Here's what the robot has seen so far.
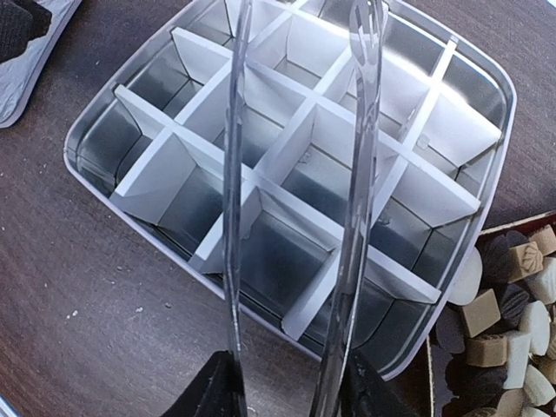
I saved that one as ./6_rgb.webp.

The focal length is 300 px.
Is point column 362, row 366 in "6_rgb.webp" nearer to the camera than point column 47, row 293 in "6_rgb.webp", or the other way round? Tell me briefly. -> Point column 362, row 366 in "6_rgb.webp" is in front.
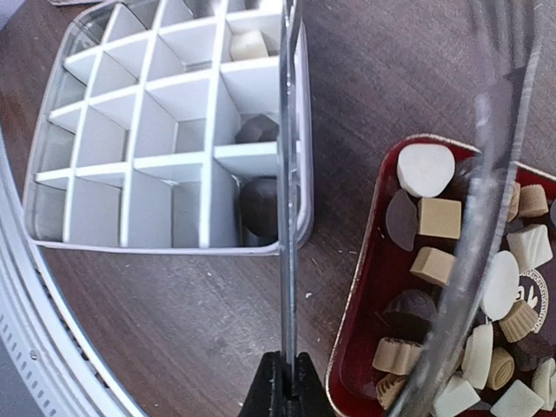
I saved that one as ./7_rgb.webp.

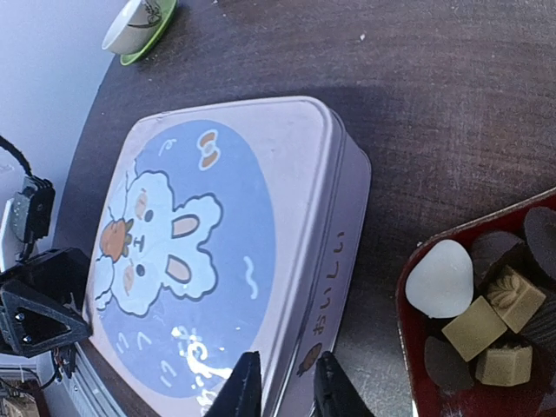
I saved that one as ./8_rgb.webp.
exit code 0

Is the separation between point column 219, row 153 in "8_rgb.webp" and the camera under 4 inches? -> no
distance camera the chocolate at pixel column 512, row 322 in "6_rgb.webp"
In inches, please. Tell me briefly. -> Somewhere near 5.1 inches.
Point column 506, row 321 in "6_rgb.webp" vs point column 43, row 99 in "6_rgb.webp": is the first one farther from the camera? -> no
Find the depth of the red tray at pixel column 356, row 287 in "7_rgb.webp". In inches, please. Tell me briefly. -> The red tray at pixel column 356, row 287 in "7_rgb.webp" sits about 5.6 inches away.
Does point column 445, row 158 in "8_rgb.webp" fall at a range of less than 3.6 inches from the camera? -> no
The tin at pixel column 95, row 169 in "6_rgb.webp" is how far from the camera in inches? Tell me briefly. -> I'd estimate 5.4 inches.
